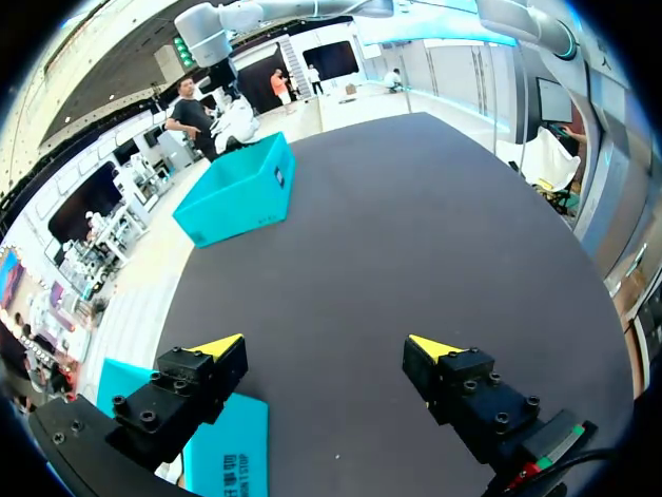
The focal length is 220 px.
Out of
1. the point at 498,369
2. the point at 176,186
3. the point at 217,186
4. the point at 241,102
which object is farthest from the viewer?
the point at 176,186

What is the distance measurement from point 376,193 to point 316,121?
179.37 inches

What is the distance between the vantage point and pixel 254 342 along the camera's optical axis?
0.331 meters

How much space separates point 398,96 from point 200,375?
6.003 m

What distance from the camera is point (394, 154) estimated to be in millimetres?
624

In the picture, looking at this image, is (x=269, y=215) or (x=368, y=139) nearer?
(x=269, y=215)

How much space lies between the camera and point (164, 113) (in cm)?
467.3

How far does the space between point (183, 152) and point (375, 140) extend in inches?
293.29

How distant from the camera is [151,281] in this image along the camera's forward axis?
2.071 m

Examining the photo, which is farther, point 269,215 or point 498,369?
point 269,215

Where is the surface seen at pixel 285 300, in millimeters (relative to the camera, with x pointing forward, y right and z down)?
(375, -80, 90)

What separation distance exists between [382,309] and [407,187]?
31.6 centimetres

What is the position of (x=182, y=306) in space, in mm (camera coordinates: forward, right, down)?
(439, -357, 138)

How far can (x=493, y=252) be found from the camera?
12.24 inches

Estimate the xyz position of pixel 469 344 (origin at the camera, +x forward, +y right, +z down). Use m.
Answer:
(0.234, 0.185, 0.125)

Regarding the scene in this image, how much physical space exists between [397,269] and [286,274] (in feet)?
0.673

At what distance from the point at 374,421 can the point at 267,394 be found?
15.7 cm

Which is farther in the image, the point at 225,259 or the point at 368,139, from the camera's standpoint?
the point at 368,139

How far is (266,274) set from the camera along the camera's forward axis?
43.0 cm

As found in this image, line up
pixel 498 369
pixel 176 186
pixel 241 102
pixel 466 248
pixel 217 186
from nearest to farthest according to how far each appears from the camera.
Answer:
pixel 498 369 < pixel 466 248 < pixel 241 102 < pixel 217 186 < pixel 176 186

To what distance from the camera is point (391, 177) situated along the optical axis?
0.539 meters

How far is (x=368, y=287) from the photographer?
0.346 metres

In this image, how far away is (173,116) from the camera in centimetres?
154.3
